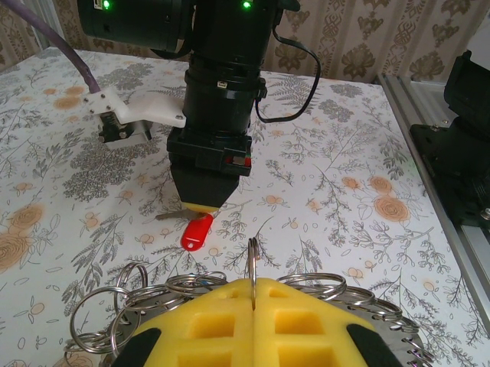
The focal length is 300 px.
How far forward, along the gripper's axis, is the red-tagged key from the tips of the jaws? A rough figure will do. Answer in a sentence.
Depth-wise, along the approach, the red-tagged key lies in front of the fingers by 17 centimeters.
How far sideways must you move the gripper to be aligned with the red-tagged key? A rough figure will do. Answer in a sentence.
Seen from the wrist camera, the red-tagged key is offset from the fingertips by 5 centimeters to the left.
